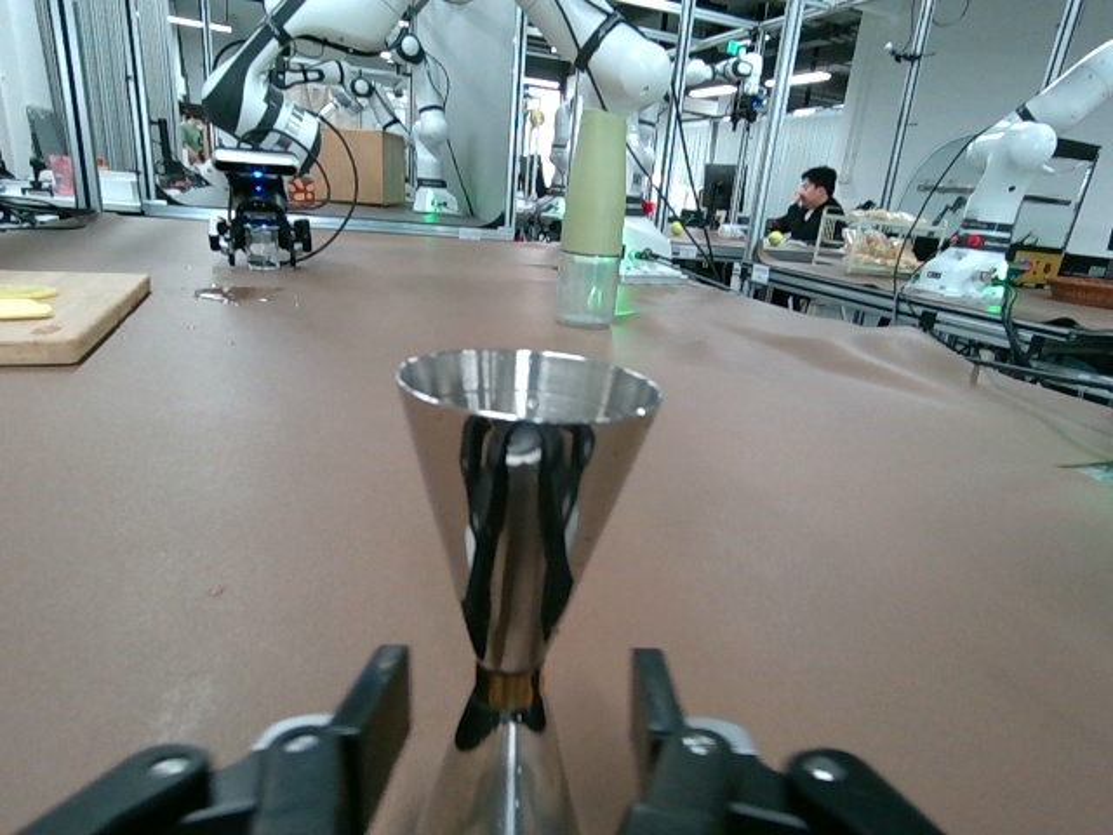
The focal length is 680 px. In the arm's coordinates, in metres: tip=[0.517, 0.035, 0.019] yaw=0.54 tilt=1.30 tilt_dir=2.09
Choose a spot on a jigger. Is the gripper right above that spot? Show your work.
Jigger: at (522, 522)
Spot straight below the gripper: (520, 679)
Offset right in the picture ≈ 0.000 m
Offset up in the picture ≈ -0.028 m (as if seen from straight overhead; perspective puts the point's pixel above the landing spot)
Picture right, in the arm's axes = (cos(yaw), sin(yaw)) = (cos(0.54), sin(0.54)) = (0.858, 0.514)
Picture up, in the arm's axes = (-sin(yaw), cos(yaw)) = (-0.514, 0.858)
Move = offset right * picture right + offset up * picture up = 0.000 * (0.858, 0.514) + (-0.028) * (-0.514, 0.858) = (0.014, -0.024) m
New position = tip + move = (0.517, 0.035) + (0.014, -0.024) = (0.531, 0.011) m
Length of the move = sqrt(0.014^2 + (-0.024)^2) = 0.028 m
Lined up (within 0.02 m)? 0.028 >= 0.02, so no
